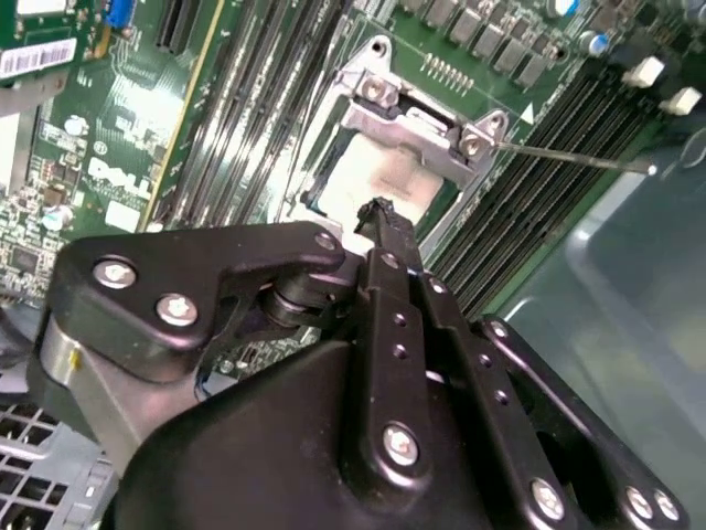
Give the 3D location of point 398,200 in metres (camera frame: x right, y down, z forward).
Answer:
(0.020, -0.026, 0.189)

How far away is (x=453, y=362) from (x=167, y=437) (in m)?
0.061

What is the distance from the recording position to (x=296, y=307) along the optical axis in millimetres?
113

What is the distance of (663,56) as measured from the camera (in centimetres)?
16.2

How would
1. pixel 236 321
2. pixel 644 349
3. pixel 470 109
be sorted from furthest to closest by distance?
pixel 470 109 → pixel 644 349 → pixel 236 321

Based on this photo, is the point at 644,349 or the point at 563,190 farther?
the point at 563,190

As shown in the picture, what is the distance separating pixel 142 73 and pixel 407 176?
11.1 cm

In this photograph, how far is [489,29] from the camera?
6.11 inches

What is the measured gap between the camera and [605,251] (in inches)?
7.48

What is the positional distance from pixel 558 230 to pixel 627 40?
0.265 ft

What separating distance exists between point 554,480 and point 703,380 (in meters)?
0.097

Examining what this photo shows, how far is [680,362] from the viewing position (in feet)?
0.464

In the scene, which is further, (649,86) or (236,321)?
(649,86)

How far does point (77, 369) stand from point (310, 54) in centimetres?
13.6

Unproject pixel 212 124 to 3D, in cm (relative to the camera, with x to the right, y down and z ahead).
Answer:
(-5.5, -5.5, 17.3)

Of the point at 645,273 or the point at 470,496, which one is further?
the point at 645,273

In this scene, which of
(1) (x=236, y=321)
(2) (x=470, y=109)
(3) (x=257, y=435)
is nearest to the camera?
(3) (x=257, y=435)

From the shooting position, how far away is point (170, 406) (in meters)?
0.069

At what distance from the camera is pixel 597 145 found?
181 millimetres

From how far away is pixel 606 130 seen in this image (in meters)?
0.179

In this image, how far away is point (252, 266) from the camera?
9.4cm

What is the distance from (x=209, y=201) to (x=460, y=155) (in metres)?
0.110

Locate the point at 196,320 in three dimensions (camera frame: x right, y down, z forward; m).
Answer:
(-0.026, 0.010, 0.073)
